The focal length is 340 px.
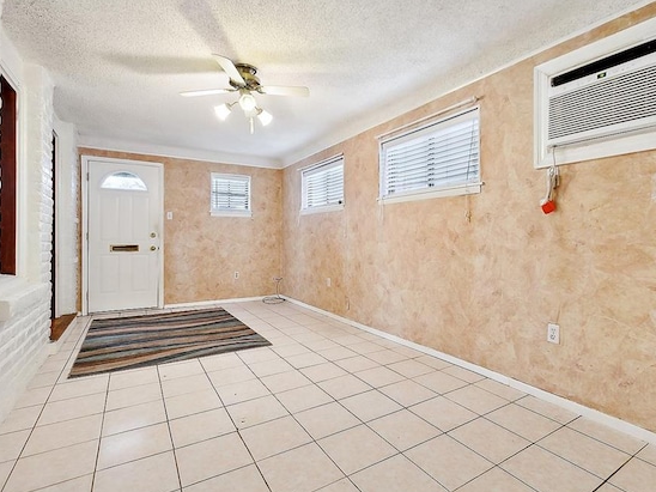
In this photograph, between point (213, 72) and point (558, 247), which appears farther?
point (213, 72)

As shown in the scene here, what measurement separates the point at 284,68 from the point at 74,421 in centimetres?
280

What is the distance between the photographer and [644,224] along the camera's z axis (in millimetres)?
1745

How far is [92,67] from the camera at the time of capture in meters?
2.91

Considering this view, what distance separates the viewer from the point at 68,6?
7.04 feet

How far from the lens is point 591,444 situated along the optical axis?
1.72m

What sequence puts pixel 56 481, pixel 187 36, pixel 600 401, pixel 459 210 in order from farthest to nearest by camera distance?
pixel 459 210
pixel 187 36
pixel 600 401
pixel 56 481

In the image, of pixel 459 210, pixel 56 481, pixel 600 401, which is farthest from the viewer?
pixel 459 210

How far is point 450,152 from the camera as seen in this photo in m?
2.97

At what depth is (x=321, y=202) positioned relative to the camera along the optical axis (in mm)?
5046

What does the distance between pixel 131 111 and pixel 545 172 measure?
4.10 meters

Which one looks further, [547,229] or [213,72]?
[213,72]

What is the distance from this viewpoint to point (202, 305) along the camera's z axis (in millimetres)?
5501

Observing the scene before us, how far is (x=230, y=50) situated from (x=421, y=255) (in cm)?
230

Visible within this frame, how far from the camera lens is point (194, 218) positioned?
551cm

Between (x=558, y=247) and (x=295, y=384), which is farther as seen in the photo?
(x=295, y=384)

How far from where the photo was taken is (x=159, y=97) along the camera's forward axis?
3.48 metres

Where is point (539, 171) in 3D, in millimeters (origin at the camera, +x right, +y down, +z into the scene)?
(1436, -503, 2227)

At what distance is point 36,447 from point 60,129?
12.5 feet

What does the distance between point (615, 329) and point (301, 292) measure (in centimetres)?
415

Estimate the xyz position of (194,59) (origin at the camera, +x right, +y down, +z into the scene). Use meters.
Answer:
(-1.01, -1.43, 2.69)

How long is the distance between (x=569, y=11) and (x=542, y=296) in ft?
5.85

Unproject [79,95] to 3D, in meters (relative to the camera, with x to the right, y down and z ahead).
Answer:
(-2.41, -1.47, 3.50)
